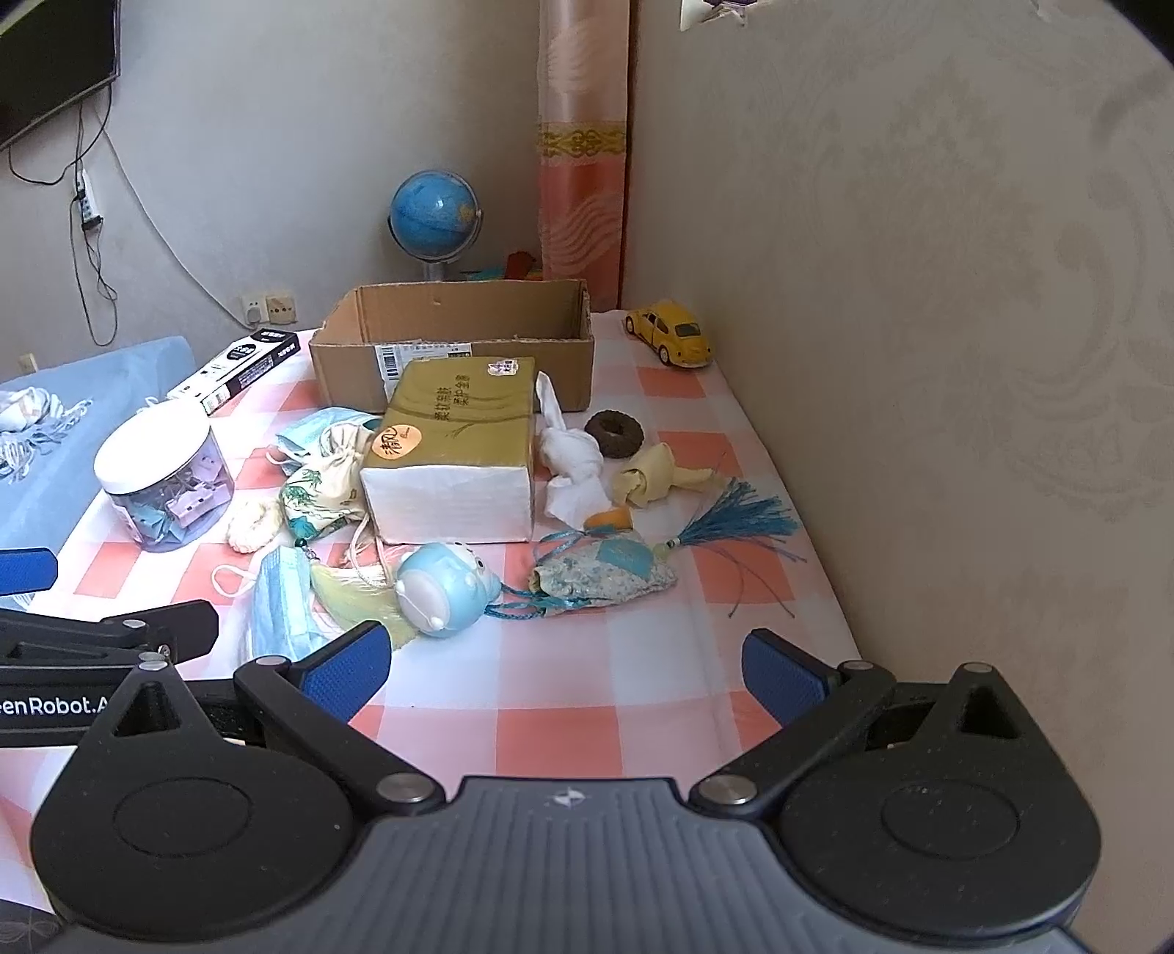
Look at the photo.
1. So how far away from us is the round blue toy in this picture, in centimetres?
approximately 24.8 centimetres
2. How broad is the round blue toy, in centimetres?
approximately 4.6 centimetres
